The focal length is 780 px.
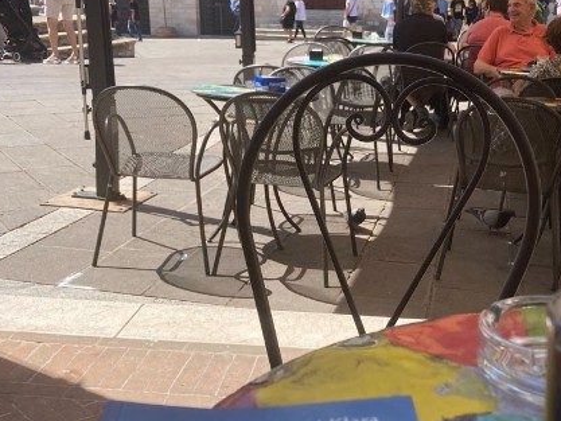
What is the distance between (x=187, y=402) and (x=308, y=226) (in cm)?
228

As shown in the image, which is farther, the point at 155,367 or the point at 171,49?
the point at 171,49

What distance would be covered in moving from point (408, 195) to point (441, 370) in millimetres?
4489

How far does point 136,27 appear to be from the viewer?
90.2 ft

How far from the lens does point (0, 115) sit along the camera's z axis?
26.7 feet

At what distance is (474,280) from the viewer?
383 cm

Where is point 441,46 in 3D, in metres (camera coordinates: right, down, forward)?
(1.49, -1.51, 7.13)

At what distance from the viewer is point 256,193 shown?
17.7ft

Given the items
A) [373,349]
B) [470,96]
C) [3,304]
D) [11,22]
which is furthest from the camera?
[11,22]

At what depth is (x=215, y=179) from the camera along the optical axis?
588cm

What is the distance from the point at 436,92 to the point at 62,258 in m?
4.11

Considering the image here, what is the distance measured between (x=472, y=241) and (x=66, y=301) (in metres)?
2.28

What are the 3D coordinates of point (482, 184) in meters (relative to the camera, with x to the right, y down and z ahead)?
(1.03, -0.13, 3.94)

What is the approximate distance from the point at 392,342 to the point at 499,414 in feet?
0.86

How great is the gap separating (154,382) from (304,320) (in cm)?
75

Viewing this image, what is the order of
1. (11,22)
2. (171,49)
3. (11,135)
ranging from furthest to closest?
1. (171,49)
2. (11,22)
3. (11,135)

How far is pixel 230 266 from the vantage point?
4.07m

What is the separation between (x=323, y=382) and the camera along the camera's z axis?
98 cm

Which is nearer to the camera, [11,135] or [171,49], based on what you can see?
[11,135]

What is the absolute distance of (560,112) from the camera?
387 centimetres

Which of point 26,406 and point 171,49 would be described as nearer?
point 26,406

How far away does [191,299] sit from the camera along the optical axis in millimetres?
3626

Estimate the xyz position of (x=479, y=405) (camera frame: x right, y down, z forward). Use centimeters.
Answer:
(24, 23, 91)
